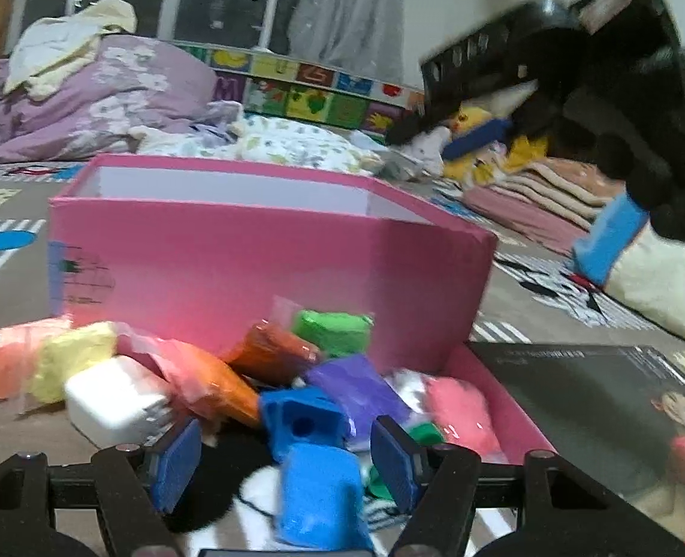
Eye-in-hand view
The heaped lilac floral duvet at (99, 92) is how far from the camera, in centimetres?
Roughly 102.5 cm
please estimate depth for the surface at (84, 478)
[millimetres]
Roughly 79 mm
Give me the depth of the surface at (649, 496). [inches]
Roughly 7.2 in
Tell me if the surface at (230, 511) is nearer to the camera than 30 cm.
Yep
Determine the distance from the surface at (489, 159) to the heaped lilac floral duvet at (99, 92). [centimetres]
Roughly 137.7 cm
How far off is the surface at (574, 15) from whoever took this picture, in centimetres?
Roughly 16.3 cm
